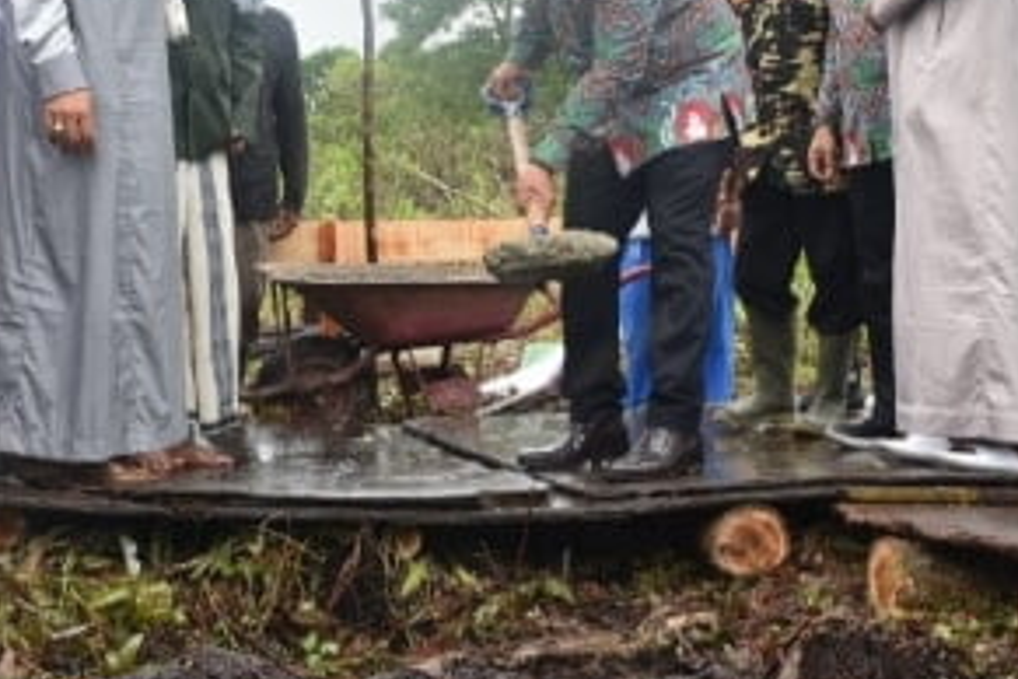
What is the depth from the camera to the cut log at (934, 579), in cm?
459.8
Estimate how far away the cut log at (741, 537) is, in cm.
496.5
